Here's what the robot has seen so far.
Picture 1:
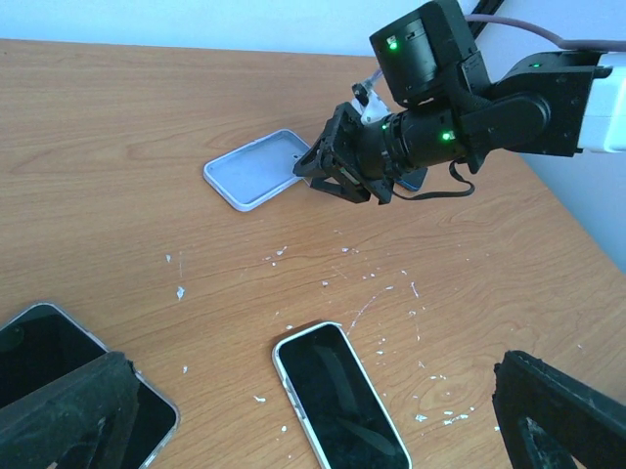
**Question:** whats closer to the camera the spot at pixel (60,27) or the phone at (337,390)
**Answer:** the phone at (337,390)

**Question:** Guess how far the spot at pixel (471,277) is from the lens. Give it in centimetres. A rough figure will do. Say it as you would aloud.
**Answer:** fifty centimetres

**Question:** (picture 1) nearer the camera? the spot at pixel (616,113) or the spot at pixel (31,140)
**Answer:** the spot at pixel (616,113)

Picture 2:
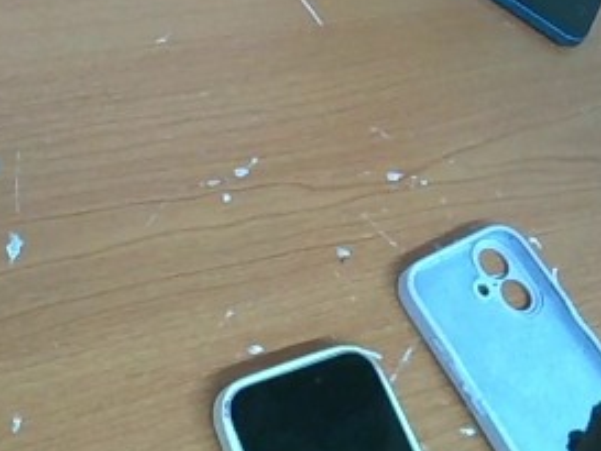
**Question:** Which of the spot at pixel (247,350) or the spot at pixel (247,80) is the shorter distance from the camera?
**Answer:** the spot at pixel (247,350)

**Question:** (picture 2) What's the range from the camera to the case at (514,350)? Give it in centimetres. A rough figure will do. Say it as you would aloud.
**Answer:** forty-two centimetres

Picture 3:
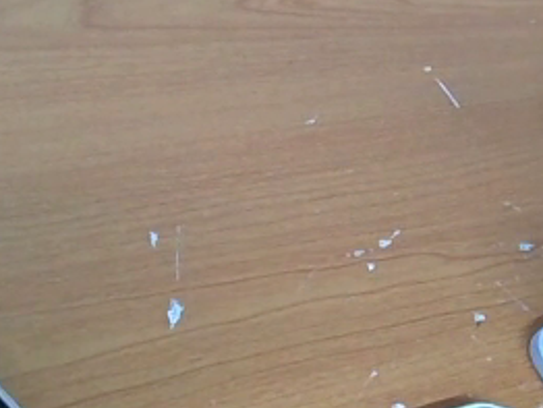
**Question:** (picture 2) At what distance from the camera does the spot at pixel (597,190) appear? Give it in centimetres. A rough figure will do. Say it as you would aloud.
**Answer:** forty-nine centimetres

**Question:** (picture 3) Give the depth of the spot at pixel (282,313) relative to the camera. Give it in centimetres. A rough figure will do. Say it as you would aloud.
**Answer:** thirty-eight centimetres

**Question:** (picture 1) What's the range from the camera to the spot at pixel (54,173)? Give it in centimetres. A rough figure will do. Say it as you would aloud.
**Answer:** thirty-eight centimetres

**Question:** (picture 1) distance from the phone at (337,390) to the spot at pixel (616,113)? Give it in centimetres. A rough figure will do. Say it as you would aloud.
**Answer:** twenty-nine centimetres

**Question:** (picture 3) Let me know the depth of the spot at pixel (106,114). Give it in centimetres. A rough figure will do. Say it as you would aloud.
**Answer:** forty-one centimetres

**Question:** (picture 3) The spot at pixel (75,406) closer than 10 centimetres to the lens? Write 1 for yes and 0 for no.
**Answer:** 0

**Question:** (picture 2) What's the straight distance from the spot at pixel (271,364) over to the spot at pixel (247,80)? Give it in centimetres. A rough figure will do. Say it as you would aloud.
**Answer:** fourteen centimetres

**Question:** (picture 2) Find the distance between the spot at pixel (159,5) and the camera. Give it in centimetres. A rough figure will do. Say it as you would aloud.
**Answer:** forty-three centimetres

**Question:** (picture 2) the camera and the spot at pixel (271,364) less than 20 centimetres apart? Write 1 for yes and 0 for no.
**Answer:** 0

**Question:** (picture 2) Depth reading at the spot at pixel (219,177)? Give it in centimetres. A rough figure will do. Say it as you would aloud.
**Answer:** forty centimetres

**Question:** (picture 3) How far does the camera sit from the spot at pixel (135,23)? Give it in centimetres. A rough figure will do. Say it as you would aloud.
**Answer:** forty-five centimetres

